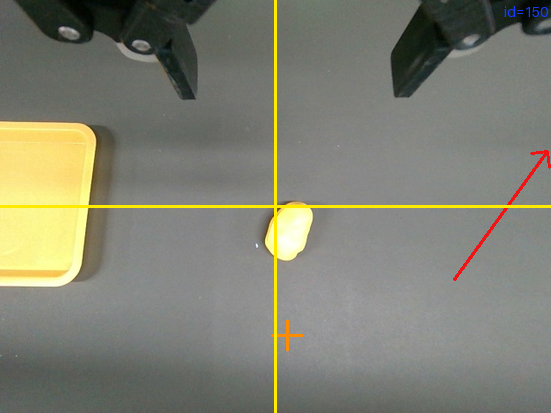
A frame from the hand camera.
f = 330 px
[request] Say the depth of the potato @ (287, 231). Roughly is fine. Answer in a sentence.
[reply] The z-distance from the camera to the potato @ (287, 231) is 50 cm.
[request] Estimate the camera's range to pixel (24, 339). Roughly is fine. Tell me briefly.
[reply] Judging by eye, pixel (24, 339) is 51 cm from the camera.
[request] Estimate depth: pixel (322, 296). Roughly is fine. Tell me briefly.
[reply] The range from the camera to pixel (322, 296) is 53 cm.
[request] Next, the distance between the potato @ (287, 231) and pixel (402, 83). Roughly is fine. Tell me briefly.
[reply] Going straight from the potato @ (287, 231) to pixel (402, 83) covers 37 cm.
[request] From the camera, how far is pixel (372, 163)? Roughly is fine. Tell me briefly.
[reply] The range from the camera to pixel (372, 163) is 57 cm.
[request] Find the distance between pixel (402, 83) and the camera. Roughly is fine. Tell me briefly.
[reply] The distance from the camera to pixel (402, 83) is 14 cm.
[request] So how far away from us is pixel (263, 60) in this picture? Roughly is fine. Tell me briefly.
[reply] Judging by eye, pixel (263, 60) is 60 cm from the camera.
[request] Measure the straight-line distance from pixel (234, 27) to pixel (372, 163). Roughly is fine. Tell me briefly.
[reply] The estimated distance from pixel (372, 163) to pixel (234, 27) is 36 cm.
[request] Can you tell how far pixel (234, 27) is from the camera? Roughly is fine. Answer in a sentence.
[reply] Relative to the camera, pixel (234, 27) sits at a depth of 62 cm.
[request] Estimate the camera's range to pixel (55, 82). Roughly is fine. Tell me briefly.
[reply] The range from the camera to pixel (55, 82) is 59 cm.
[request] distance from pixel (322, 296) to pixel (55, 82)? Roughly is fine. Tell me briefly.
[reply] As the crow flies, pixel (322, 296) to pixel (55, 82) is 59 cm.
